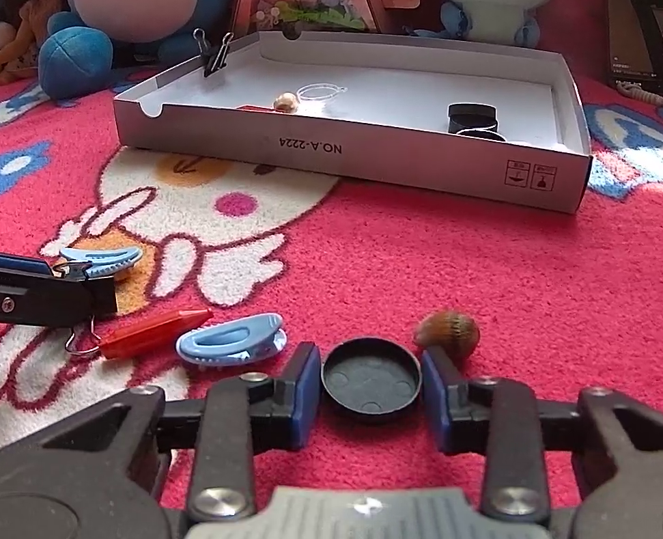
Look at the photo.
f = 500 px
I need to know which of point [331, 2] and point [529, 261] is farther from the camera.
Point [331, 2].
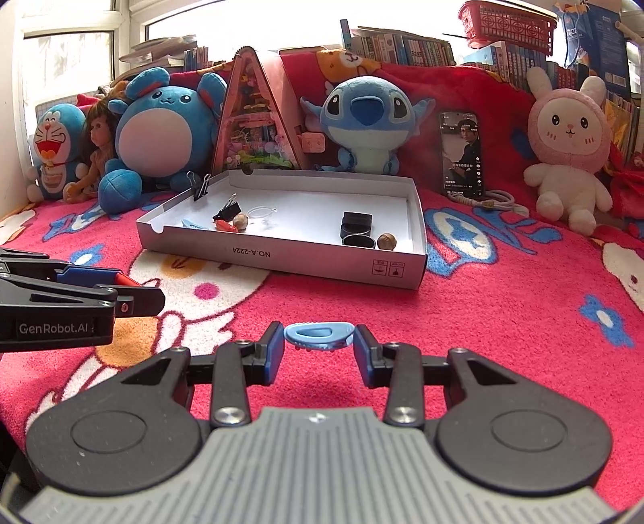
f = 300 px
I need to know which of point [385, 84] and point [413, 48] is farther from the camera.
Point [413, 48].
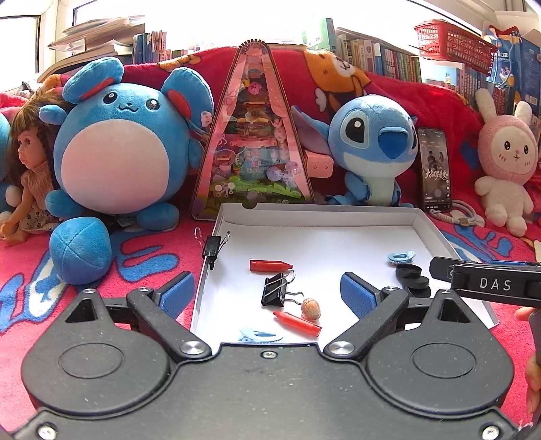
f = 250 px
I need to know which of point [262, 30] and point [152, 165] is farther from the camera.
Point [262, 30].
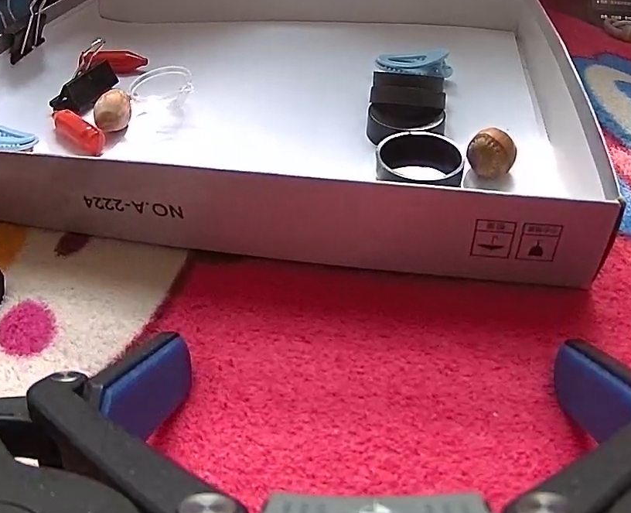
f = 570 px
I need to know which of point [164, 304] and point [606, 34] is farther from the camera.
Point [606, 34].
